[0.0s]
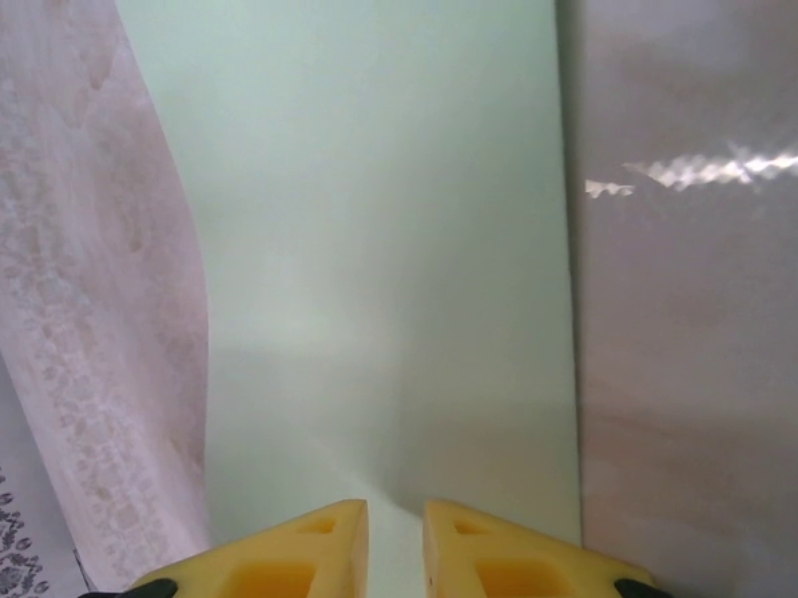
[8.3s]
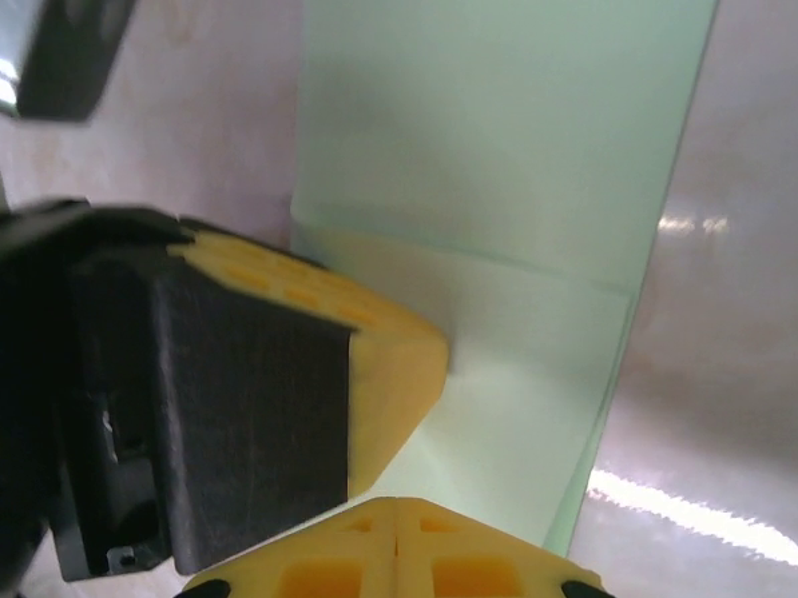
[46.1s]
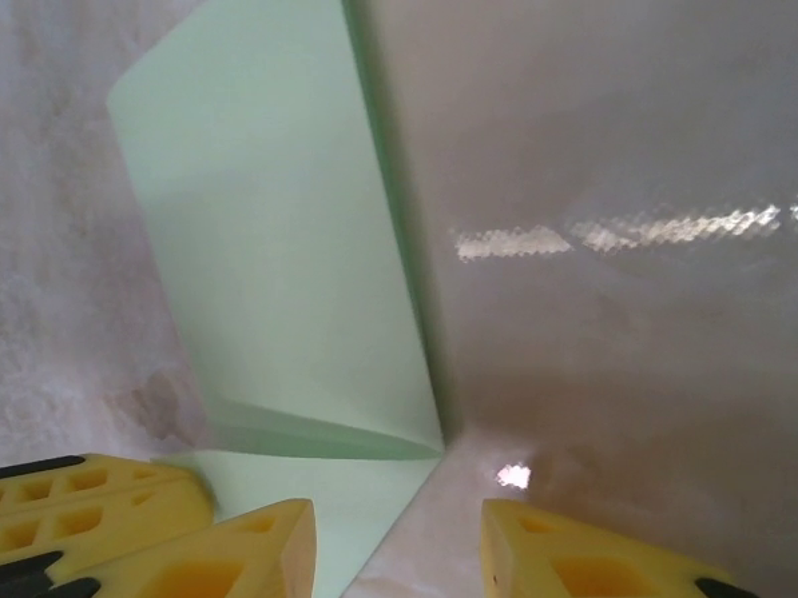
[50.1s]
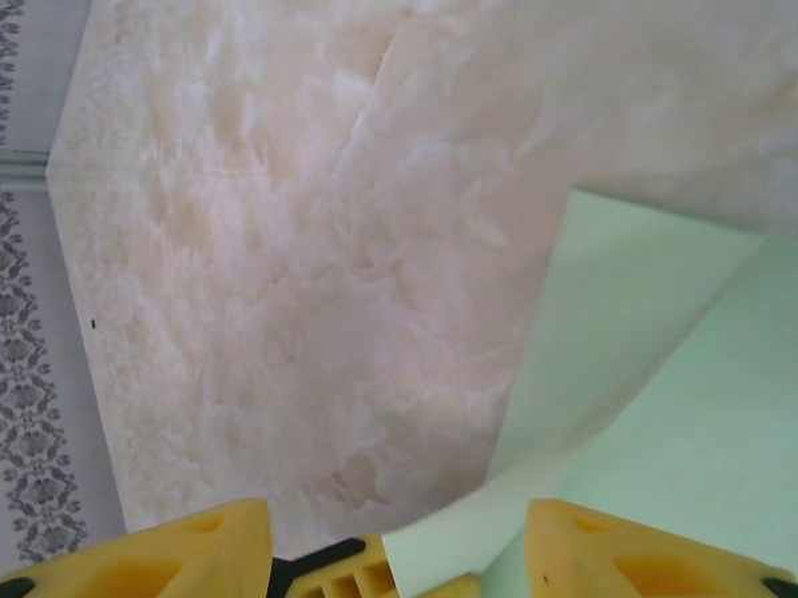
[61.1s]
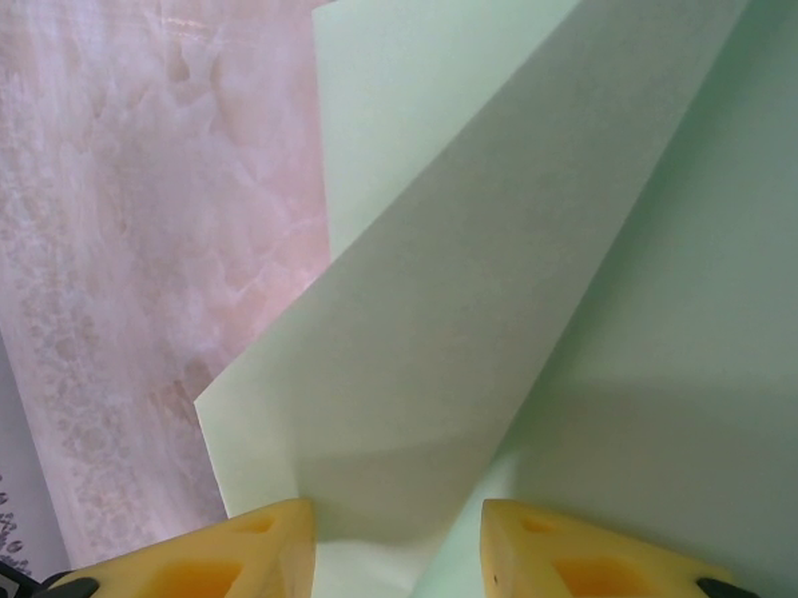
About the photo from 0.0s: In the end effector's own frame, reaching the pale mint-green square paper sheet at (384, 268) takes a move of 0.002 metres left, 0.045 metres up and 0.007 metres forward.
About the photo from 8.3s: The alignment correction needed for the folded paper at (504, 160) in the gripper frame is 0.023 metres right and 0.055 metres up.
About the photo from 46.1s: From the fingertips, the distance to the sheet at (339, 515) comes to 0.046 metres.
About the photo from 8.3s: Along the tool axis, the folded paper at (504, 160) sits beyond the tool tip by 0.048 metres.
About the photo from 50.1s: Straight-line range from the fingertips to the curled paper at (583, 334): 0.094 metres.
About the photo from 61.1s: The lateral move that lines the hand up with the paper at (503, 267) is 0.016 metres right.
